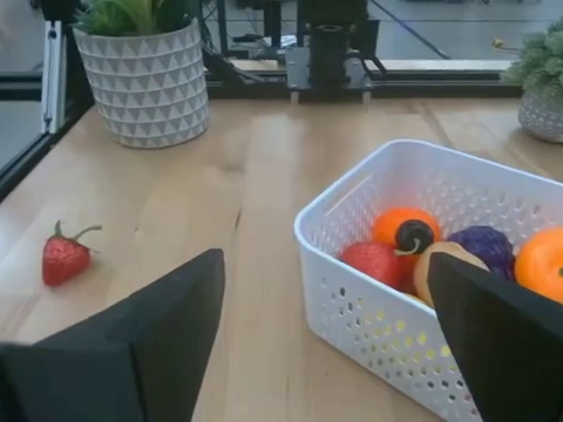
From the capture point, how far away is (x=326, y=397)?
220 millimetres

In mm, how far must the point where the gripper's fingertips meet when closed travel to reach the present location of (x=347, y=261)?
149

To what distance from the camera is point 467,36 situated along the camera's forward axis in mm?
3915

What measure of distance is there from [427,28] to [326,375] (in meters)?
4.741

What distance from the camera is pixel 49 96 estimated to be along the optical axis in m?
0.501

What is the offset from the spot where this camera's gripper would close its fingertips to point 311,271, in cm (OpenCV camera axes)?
(0.3, 1.5, 10.0)

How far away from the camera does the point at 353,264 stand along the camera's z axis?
9.90 inches

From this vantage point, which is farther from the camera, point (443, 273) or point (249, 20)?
point (249, 20)

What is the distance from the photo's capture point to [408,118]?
523 millimetres

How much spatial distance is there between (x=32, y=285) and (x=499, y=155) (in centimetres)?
49.0

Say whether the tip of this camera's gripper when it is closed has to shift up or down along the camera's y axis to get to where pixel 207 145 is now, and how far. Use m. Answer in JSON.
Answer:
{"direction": "up", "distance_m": 0.097}

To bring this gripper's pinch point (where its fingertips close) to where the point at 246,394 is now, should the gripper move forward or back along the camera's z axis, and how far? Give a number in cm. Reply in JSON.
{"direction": "forward", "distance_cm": 11.5}

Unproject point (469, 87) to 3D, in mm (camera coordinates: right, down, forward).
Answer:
(293, -193, 577)

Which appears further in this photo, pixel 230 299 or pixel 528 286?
pixel 230 299

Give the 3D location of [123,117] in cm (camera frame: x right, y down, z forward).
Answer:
(-17.8, -10.5, 43.1)

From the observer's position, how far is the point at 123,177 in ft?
1.345

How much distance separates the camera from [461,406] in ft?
0.613

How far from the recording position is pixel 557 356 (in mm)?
61

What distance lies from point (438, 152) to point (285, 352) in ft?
0.594

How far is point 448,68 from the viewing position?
0.656m

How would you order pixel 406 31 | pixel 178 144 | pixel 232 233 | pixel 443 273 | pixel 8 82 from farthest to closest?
pixel 406 31, pixel 8 82, pixel 178 144, pixel 232 233, pixel 443 273

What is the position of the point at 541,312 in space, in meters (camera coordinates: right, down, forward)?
(0.048, 0.019, 0.069)

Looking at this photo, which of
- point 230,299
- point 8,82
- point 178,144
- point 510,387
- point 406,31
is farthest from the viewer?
point 406,31

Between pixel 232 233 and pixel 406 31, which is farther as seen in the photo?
pixel 406 31

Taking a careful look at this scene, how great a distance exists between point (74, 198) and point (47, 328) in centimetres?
15.9

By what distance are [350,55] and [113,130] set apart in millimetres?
347

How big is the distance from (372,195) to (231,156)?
0.694 feet
